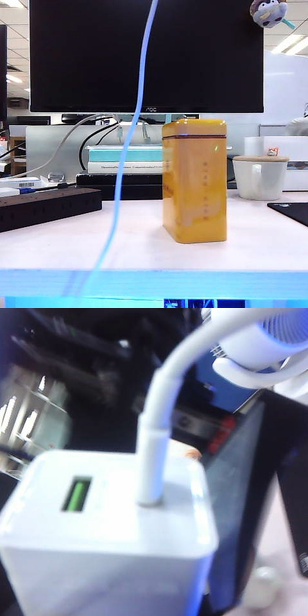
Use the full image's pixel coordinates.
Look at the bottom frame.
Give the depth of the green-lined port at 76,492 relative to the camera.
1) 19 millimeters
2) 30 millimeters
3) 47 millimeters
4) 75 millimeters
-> 4)
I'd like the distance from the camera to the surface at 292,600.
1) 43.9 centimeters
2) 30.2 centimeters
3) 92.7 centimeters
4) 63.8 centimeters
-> 1)
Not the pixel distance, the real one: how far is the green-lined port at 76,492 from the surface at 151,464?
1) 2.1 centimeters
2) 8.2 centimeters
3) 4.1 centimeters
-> 1)
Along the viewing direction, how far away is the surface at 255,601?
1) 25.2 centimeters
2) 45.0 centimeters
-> 2)
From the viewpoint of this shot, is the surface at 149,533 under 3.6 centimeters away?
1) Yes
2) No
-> 2)
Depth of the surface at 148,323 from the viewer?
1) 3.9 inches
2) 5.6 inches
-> 2)
